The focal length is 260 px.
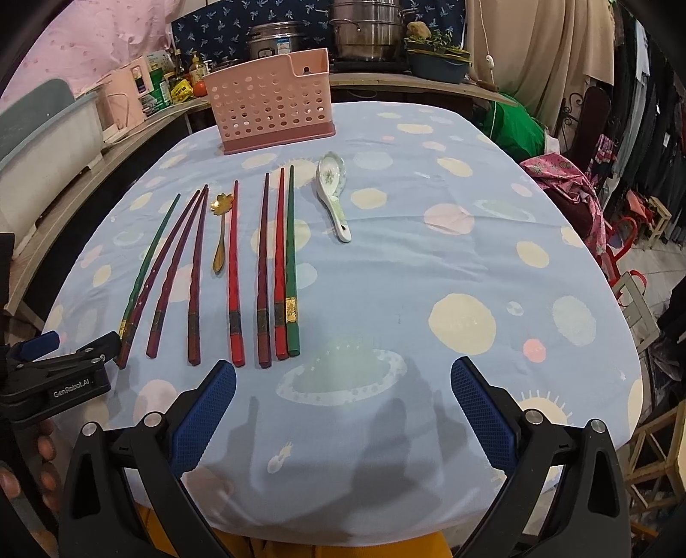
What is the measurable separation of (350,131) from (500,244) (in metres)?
0.298

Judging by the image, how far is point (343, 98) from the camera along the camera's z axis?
2.352 feet

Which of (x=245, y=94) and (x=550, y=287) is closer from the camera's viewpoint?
(x=550, y=287)

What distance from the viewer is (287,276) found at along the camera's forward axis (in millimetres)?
192

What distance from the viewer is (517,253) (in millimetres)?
198

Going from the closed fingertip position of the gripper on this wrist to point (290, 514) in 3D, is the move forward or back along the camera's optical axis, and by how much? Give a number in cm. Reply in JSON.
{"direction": "back", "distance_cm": 2.9}

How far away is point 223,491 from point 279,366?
8.8 cm

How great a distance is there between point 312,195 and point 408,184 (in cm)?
10.2

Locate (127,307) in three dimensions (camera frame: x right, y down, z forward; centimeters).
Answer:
(-20.5, 1.8, 18.8)

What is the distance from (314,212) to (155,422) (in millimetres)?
218

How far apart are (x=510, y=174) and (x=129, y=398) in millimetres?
481

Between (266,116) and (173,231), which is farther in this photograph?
(266,116)

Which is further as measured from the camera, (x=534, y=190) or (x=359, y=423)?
(x=534, y=190)

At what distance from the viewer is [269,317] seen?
0.176 meters

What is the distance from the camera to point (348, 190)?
0.856 ft

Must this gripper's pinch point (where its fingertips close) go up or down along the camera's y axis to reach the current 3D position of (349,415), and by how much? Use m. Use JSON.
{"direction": "down", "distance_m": 0.033}

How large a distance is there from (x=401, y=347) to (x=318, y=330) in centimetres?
5.3

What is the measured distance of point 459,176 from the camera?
0.900 feet

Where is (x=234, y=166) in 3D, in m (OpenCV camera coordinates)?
(-0.158, -0.174, 0.328)

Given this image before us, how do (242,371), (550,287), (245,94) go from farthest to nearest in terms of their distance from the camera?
(245,94)
(550,287)
(242,371)

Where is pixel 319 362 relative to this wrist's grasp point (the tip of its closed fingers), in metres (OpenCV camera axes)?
(-0.016, 0.008, 0.026)

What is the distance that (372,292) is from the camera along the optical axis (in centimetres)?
18.3

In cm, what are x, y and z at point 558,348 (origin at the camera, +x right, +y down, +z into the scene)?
(15.4, 4.4, 14.3)

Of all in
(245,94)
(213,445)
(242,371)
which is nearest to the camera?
(213,445)

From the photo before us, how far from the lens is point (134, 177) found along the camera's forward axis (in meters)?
0.534

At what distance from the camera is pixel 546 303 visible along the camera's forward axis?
0.165 m

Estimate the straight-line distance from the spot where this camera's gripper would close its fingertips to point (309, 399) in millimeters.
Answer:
36
